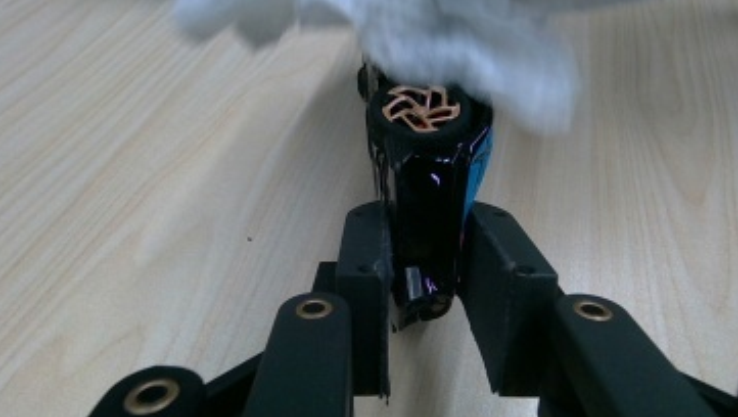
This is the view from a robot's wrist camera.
**Does the wipe at (444, 27) lie farther from the camera than the point at (283, 252)? (yes/no)**
no

**Does the point at (70, 403) lie farther from the camera than the small toy car at (426, 182)? (yes/no)**
yes

**Does the point at (48, 39) lie farther from the camera than the point at (548, 399)? (yes/no)**
yes

**Does the point at (438, 82) lie farther from the camera than the point at (636, 9)? (yes/no)**
no

